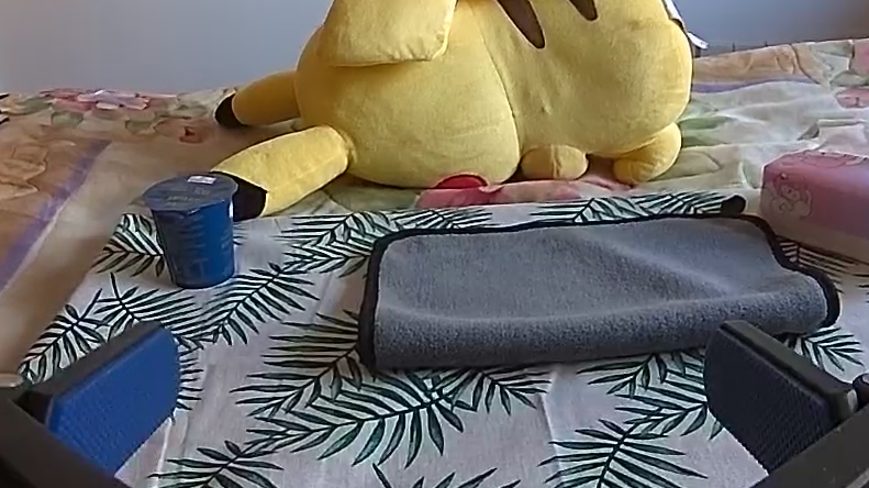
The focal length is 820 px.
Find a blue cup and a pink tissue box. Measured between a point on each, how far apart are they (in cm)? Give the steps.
Blue cup: at (193, 231), depth ~ 53.4 cm
Pink tissue box: at (864, 209), depth ~ 52.8 cm
Offset across the image ~ 46.8 cm
Depth offset = 53.4 - 52.8 = 0.6 cm
Straight-line distance = sqrt(offset across the image**2 + depth offset**2) = sqrt(46.8**2 + 0.6**2) = 46.8 cm
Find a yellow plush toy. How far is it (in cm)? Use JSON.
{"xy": [496, 82], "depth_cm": 74.3}
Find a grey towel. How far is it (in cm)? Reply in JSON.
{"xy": [583, 286], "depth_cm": 51.8}
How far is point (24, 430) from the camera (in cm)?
7.9
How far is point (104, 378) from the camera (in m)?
0.11
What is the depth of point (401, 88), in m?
0.71
